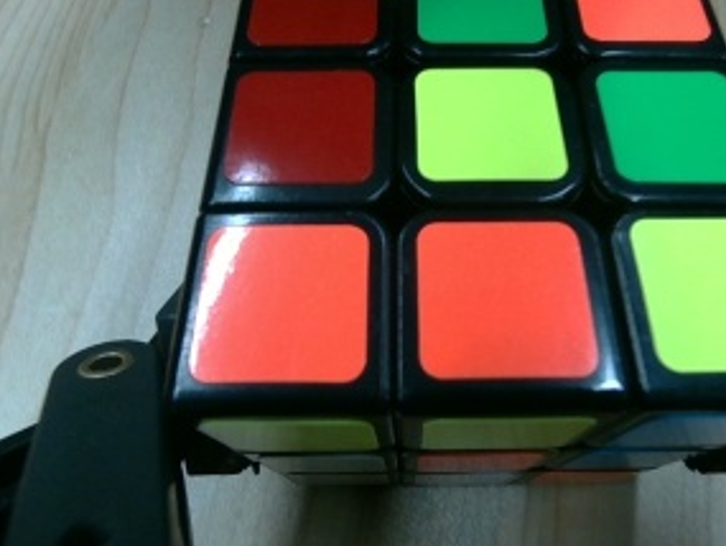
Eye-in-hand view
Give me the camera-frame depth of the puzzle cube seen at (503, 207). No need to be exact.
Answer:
5 cm
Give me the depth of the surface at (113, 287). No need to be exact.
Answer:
12 cm
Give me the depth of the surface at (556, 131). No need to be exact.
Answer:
5 cm
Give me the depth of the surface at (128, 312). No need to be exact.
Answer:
11 cm
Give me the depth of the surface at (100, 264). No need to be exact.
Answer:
12 cm
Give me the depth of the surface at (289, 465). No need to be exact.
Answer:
6 cm
